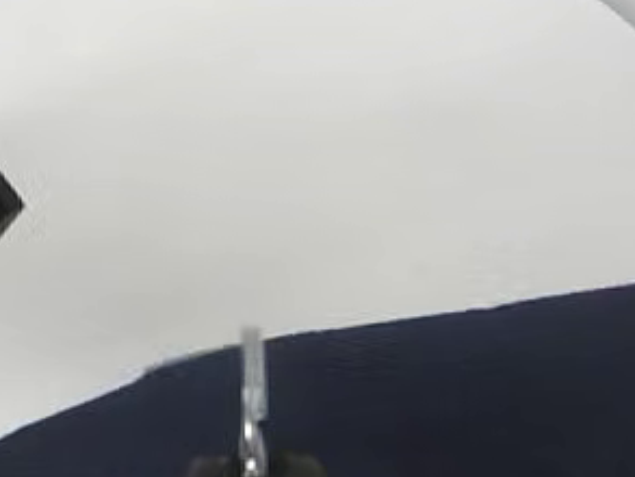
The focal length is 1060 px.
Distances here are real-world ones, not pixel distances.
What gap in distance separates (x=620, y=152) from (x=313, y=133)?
0.524ft

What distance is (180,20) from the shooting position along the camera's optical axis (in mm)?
677

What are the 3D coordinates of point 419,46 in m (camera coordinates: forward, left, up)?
(0.627, -0.058, 0.110)

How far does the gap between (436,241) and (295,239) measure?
70 millimetres

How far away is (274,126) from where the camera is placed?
0.595m

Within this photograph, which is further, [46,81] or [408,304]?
[46,81]

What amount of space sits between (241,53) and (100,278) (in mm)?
186

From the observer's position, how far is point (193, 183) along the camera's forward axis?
57.1cm

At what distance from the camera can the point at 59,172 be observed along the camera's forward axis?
0.590 metres

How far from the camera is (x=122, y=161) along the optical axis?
590 mm

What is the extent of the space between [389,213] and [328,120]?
8.1 centimetres

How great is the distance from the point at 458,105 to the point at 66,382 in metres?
0.258

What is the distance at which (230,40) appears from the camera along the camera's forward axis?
655 millimetres

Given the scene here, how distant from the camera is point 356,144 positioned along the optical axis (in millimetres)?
576

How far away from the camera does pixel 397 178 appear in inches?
21.82

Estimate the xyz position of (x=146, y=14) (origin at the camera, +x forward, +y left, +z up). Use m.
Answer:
(0.685, 0.110, 0.143)

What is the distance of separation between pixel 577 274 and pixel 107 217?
0.241 meters

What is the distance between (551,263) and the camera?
0.502 metres

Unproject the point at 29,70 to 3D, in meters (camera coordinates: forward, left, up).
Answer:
(0.659, 0.179, 0.104)
